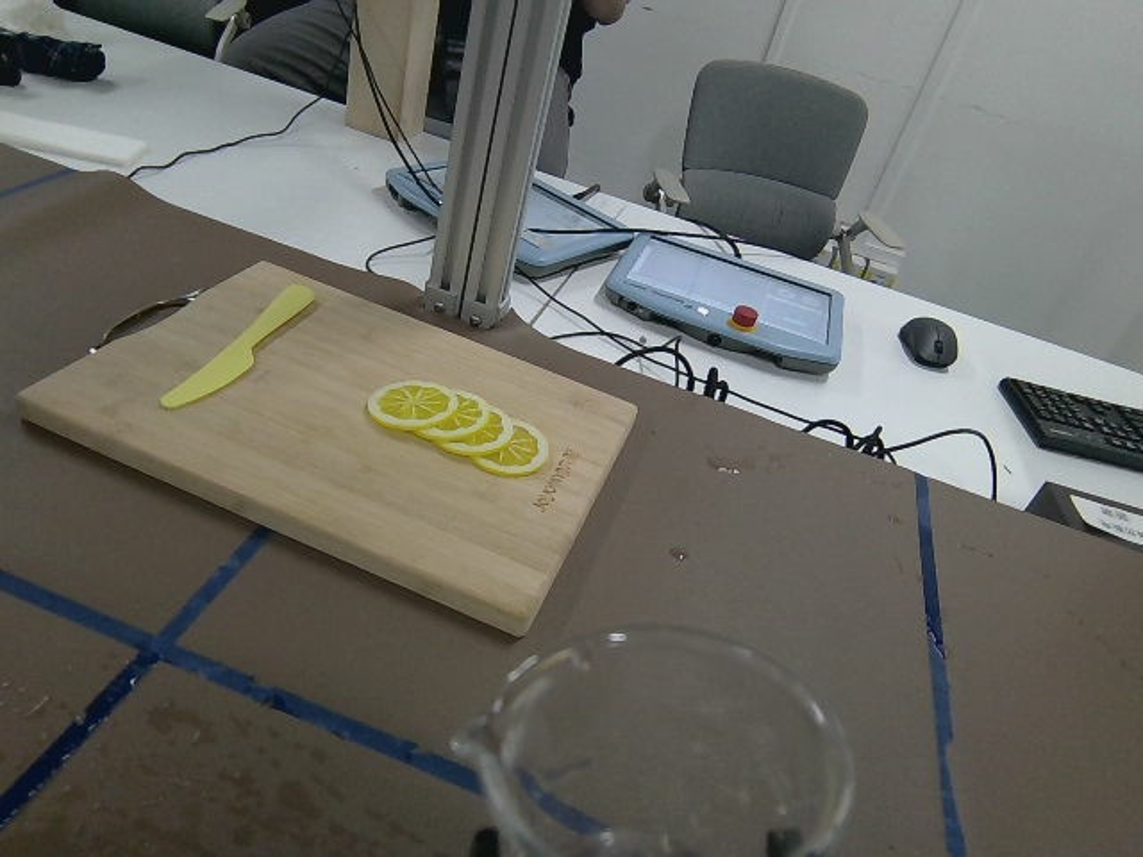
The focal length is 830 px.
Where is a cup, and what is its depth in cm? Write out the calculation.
Location: (633, 741)
Opposite edges: (452, 741), (843, 741)
Size in pixels = 843 - 452 = 391 px
Actual size ~ 20.6 cm
Depth = focal length * actual size / size in pixels = 830 * 20.6 / 391 = 43.7 cm
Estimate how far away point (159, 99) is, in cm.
122.9
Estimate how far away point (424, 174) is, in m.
1.145
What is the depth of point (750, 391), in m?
0.931
